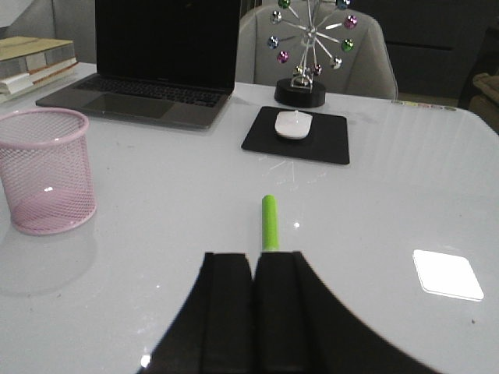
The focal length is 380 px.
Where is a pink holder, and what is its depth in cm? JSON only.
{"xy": [45, 175], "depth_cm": 35.3}
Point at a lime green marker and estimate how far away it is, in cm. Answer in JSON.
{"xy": [269, 206], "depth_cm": 43.4}
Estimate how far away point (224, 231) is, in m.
0.406
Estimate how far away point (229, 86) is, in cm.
80.4
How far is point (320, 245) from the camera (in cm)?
39.8
